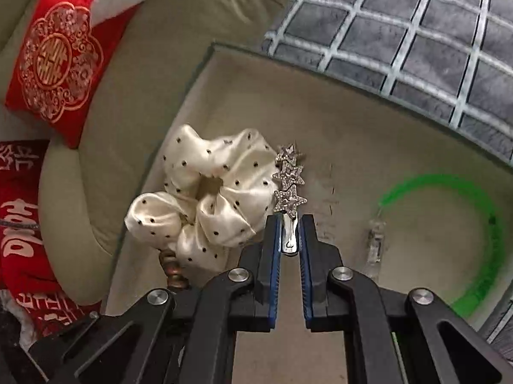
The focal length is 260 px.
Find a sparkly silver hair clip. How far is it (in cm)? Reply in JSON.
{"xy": [288, 201], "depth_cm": 14.0}
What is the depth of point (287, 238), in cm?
12.5
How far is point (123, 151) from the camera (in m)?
0.39
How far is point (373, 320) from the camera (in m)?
0.05
